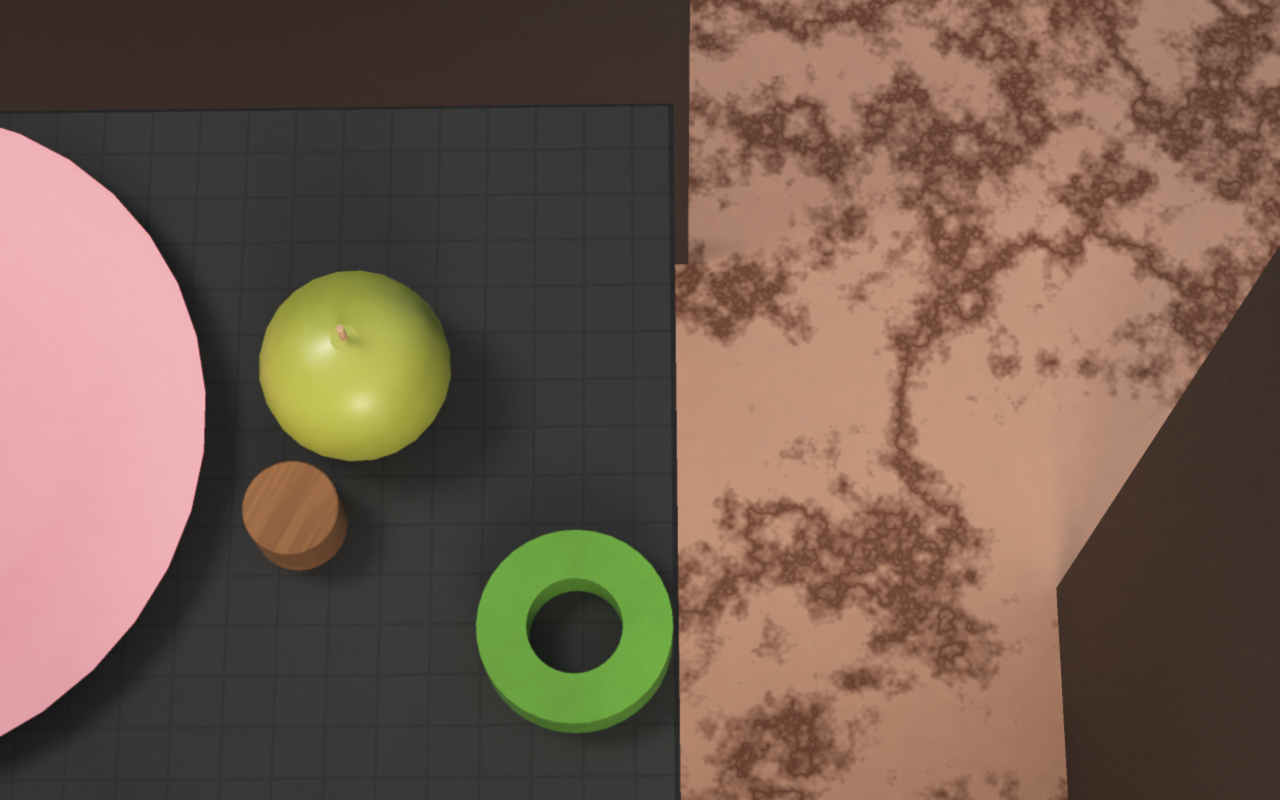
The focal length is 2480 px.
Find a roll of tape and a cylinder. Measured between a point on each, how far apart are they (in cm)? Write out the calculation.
Roll of tape: pixel (555, 576), depth ≈ 82.0 cm
Cylinder: pixel (295, 515), depth ≈ 82.2 cm
Offset in the image plane ≈ 8.9 cm
Depth offset = 82.2 - 82.0 = 0.2 cm
Total distance = √(offset in the image plane² + depth offset²) = √(8.9² + 0.2²) = 8.9 cm
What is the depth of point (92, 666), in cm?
81.5
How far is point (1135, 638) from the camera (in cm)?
140.6
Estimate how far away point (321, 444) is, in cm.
81.6
